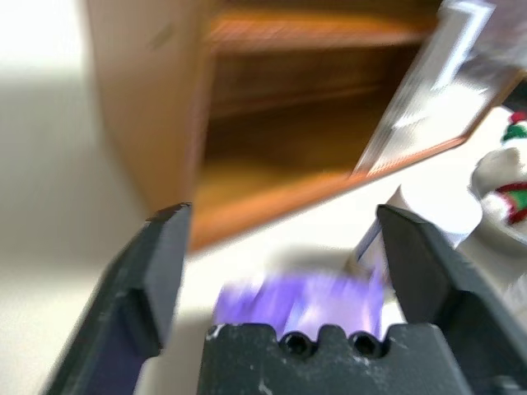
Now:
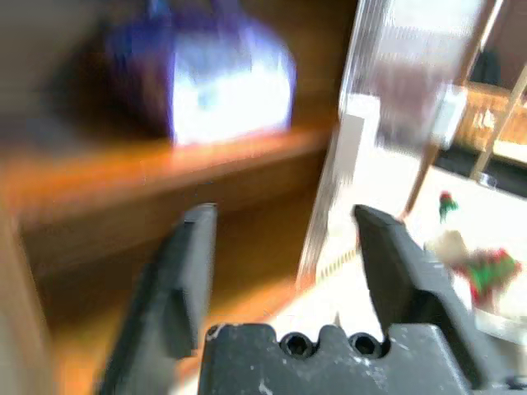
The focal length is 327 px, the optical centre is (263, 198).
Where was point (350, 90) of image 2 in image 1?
out of view
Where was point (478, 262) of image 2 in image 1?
[525, 182]
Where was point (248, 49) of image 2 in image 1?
out of view
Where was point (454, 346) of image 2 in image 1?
on the gripper
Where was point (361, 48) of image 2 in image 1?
out of view
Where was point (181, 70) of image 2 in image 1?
out of view
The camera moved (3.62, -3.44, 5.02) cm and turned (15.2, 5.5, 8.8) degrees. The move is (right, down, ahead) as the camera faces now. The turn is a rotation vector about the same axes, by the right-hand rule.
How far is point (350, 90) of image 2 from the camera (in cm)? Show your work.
Match in image 1: out of view, so can't triangulate
Estimated depth ≈ 21.7 cm
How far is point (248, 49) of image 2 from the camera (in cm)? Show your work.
Match in image 1: out of view, so can't triangulate
Estimated depth ≈ 18.4 cm
